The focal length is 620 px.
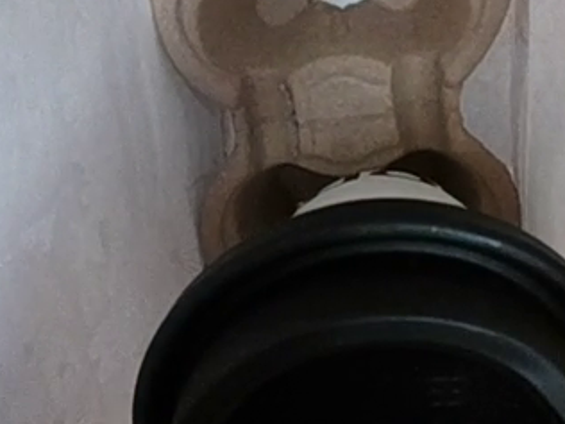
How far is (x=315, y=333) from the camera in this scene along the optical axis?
7.5 centimetres

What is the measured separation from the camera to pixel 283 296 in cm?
8.3

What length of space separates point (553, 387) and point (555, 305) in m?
0.016

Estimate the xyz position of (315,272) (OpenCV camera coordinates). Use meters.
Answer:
(0.005, 0.008, 0.085)

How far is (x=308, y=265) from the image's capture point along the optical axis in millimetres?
86

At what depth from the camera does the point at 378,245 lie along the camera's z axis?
3.31 inches

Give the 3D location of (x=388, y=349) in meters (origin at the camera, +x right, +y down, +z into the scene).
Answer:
(0.013, 0.017, 0.076)

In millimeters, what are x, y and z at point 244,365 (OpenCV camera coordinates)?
(-5, 19, 77)

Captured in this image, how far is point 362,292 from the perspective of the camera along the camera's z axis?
7.9cm

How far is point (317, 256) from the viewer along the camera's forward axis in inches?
3.37

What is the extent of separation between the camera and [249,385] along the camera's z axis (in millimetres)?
77

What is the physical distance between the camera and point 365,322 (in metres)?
0.074

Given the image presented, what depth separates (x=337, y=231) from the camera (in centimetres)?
8.5
